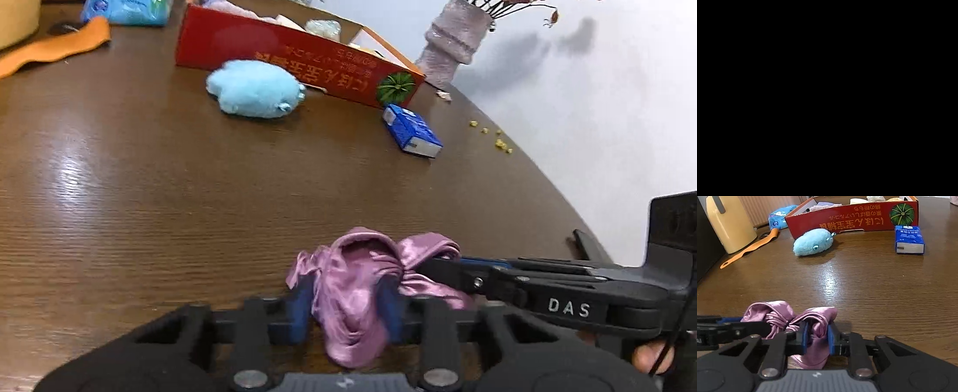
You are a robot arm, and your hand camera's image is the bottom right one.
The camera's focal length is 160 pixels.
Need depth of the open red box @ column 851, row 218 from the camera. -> 32.9cm
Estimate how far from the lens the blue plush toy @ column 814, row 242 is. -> 31.1cm
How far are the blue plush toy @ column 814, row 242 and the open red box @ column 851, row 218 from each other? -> 10.7cm
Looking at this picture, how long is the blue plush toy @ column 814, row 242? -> 8.7cm
